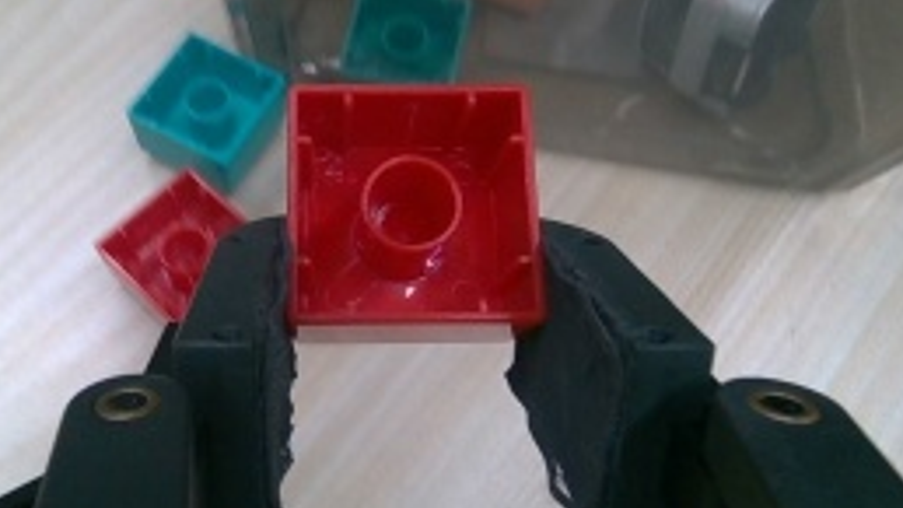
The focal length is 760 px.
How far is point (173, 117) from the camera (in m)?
0.217
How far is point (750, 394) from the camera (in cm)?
7.2
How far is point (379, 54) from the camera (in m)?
0.201
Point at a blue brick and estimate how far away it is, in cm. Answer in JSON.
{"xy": [204, 113], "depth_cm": 21.5}
